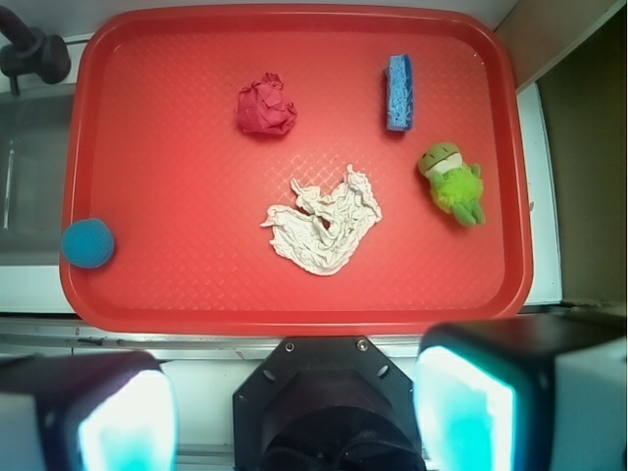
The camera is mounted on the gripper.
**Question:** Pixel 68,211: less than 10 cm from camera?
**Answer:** no

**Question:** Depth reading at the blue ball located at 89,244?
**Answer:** 24.7 cm

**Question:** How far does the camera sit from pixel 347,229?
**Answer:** 26.7 cm

